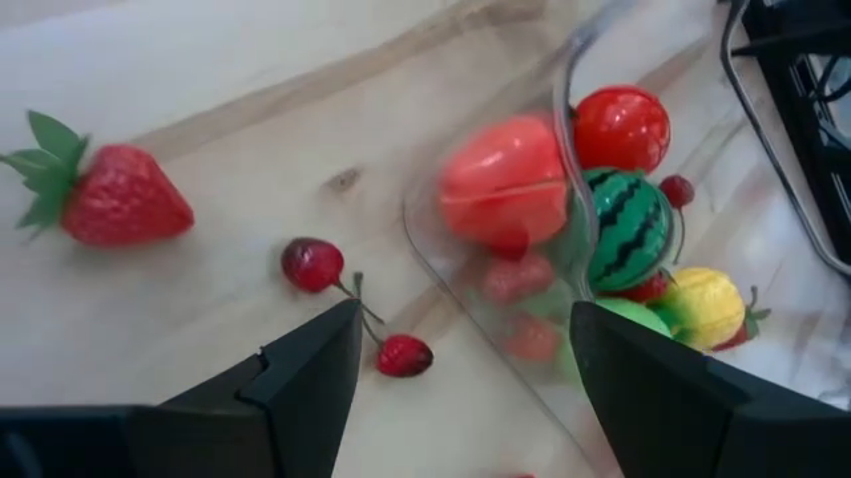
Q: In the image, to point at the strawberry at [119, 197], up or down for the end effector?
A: Going by the hand-eye camera, the hand must shift toward the strawberry at [119, 197] up.
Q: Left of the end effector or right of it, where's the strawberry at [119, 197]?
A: The strawberry at [119, 197] is positioned to the gripper's left.
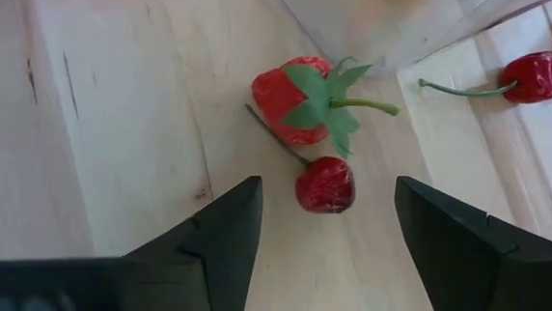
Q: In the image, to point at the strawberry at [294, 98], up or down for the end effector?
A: Going by the hand-eye camera, the hand must shift toward the strawberry at [294, 98] up.
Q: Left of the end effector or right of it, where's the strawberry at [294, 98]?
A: The strawberry at [294, 98] is positioned to the gripper's left.
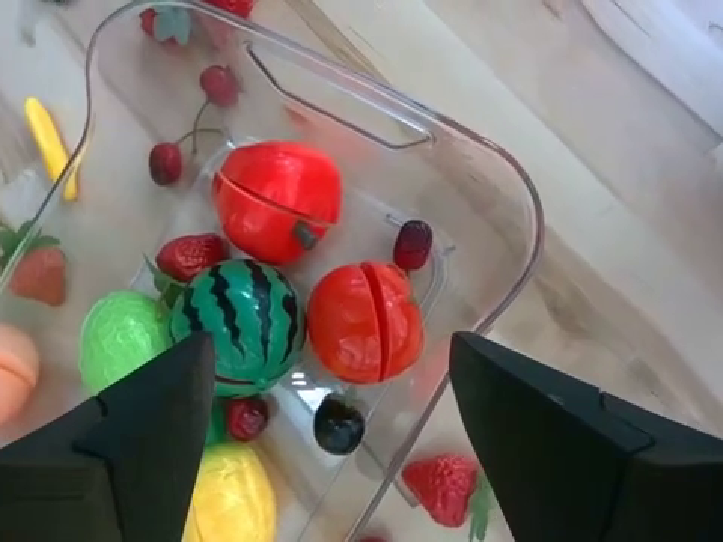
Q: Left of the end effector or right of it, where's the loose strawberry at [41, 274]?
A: The loose strawberry at [41, 274] is positioned to the gripper's left.
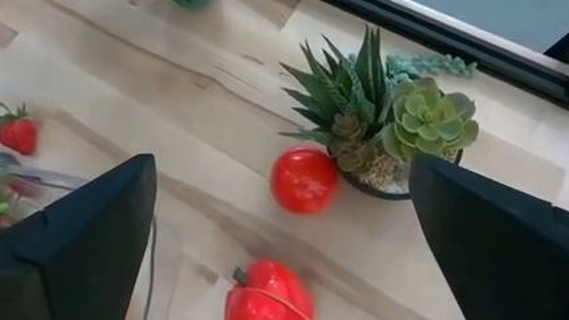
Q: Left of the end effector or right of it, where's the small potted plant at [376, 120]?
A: The small potted plant at [376, 120] is positioned to the gripper's right.
